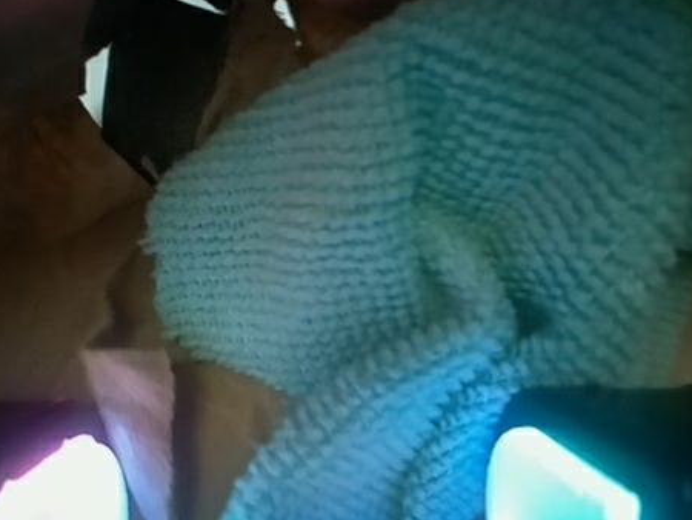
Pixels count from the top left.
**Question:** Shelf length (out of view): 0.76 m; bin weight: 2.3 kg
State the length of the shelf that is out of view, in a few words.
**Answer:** 0.76 m

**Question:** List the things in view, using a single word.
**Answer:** Cloth

**Question:** What is the distance between the camera and the blue cloth near (466, 236)? Reply in plain English.
**Answer:** It's 0.060 m away.

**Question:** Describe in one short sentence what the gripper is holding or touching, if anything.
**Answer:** The gripper's fingers appear to be at or against a ribbed, blue-green fabric.

**Question:** The blue cloth near (466, 236) and the point at (99, 176): distance? Reply in plain English.
**Answer:** Somewhere around 0.067 m.

**Question:** Compare the depth of the point at (99, 176) and the point at (352, 342). Which is farther? Reply in plain English.
**Answer:** The point at (99, 176) lies farther out.

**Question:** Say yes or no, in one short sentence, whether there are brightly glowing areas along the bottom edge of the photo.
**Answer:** Yes, there are brightly glowing areas along the bottom edge.

